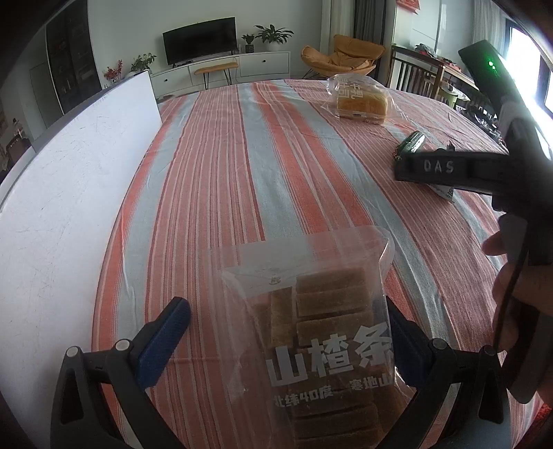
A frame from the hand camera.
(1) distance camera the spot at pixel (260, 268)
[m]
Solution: 0.128 m
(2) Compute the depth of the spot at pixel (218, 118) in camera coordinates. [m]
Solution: 0.260 m
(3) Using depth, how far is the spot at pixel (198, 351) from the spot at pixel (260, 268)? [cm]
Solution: 6.1 cm
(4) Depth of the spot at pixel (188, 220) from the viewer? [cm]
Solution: 15.1 cm
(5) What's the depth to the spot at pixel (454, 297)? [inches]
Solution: 4.3 in
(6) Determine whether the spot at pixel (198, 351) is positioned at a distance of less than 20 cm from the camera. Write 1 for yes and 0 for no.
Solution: 1
